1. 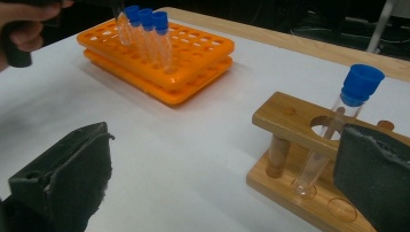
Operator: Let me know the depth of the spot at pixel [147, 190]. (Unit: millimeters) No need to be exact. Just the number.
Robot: 231
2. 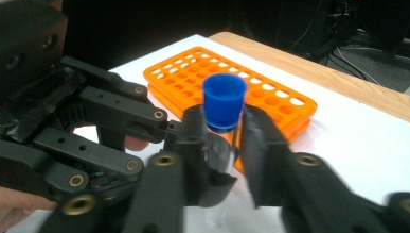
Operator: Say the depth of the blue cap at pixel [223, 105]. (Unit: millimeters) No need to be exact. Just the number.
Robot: 69
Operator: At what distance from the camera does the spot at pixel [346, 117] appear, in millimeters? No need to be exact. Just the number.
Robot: 325
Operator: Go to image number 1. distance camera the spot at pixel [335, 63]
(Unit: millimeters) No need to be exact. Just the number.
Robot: 370
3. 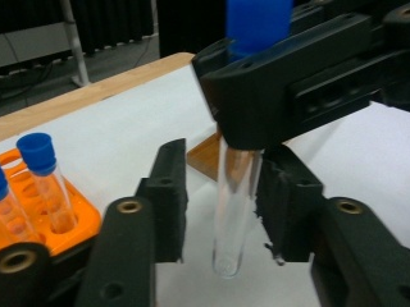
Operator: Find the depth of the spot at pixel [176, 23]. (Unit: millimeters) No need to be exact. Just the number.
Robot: 1372
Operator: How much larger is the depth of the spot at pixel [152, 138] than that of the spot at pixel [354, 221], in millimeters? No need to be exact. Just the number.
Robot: 273
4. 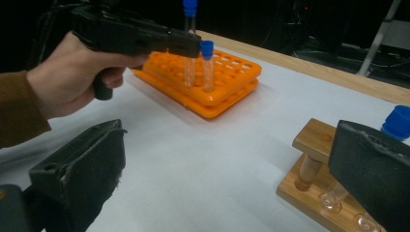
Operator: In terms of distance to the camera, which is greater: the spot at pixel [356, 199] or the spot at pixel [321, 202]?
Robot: spot at pixel [321, 202]
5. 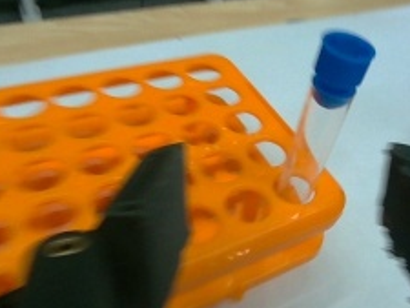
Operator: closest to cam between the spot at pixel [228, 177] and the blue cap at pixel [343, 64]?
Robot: blue cap at pixel [343, 64]
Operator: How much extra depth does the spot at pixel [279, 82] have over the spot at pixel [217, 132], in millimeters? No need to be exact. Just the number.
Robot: 118
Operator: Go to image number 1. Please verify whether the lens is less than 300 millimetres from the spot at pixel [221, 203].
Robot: Yes
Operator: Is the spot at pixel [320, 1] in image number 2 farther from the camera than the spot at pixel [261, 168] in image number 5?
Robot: Yes
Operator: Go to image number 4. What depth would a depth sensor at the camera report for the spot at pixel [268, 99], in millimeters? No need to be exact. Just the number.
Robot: 349
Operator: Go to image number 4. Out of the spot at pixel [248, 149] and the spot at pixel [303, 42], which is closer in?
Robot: spot at pixel [248, 149]
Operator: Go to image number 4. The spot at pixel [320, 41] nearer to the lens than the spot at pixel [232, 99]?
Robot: No
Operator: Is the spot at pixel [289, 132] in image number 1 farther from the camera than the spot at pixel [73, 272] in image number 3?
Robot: Yes
